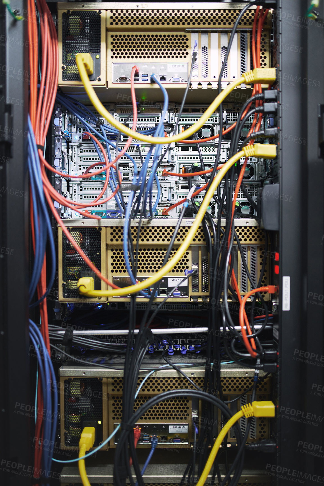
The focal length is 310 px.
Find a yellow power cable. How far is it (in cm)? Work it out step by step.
Pixel: (100, 108)
Edges: (91, 102), (274, 81)
Span in pixels = √((274 - 91)² + (102 - 81)²) = 184 px
Actual span ≈ 37.0 cm
Distance = focal length × actual span / span in pixels = 310 × 37.0 / 184 = 62.3 cm
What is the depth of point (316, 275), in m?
0.62
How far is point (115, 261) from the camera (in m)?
0.71
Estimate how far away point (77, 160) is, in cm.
79.8
